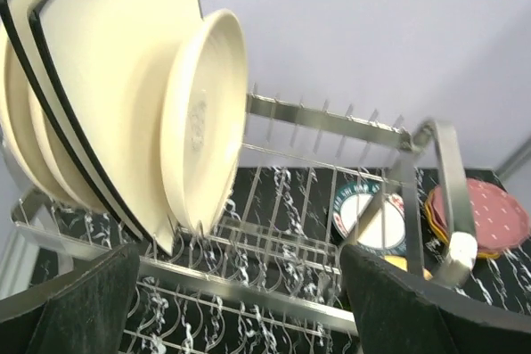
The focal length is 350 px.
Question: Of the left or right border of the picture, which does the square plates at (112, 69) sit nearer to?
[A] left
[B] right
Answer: [A] left

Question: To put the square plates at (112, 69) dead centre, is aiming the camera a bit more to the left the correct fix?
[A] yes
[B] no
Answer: [A] yes

